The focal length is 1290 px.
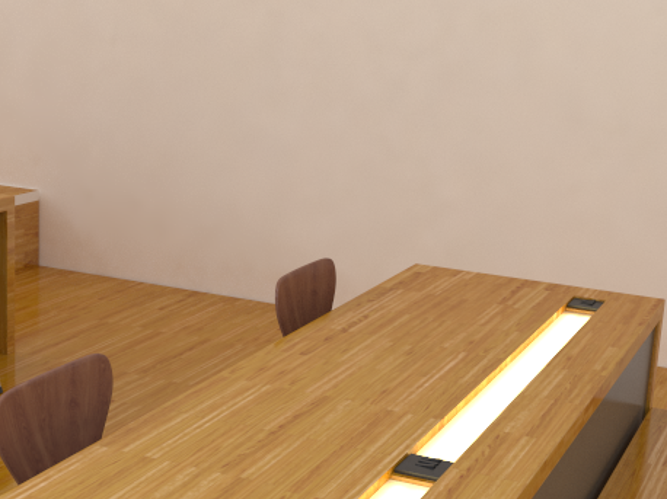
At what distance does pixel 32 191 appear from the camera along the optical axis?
6175 millimetres

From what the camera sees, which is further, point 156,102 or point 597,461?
point 156,102

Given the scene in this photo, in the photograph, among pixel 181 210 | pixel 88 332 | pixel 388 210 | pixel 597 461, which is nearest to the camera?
pixel 597 461

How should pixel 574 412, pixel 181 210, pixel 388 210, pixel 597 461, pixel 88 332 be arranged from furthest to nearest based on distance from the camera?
pixel 181 210
pixel 388 210
pixel 88 332
pixel 597 461
pixel 574 412

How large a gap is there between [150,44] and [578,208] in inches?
81.2

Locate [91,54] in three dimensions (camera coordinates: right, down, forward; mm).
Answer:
(-1125, -904, 5980)

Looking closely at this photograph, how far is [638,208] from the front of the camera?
514cm

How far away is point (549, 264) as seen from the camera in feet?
17.4

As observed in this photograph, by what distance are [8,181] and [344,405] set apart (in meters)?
4.02

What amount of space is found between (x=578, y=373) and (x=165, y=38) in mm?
3360

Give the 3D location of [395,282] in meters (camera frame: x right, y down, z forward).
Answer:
(0.18, 0.10, 3.75)

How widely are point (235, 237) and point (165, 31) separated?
980 mm

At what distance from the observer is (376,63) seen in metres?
5.45

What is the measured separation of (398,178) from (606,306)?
2.00 m

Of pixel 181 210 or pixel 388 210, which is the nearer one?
pixel 388 210

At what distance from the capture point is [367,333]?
321cm

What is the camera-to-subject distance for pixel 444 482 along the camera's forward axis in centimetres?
229

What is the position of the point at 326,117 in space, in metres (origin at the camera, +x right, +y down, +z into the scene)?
(-0.03, -0.57, 5.58)

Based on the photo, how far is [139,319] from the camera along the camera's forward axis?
544cm

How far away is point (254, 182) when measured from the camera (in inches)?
227

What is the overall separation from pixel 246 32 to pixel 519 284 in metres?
2.31

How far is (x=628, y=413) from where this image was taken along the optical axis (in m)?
3.46

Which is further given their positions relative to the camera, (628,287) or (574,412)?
(628,287)
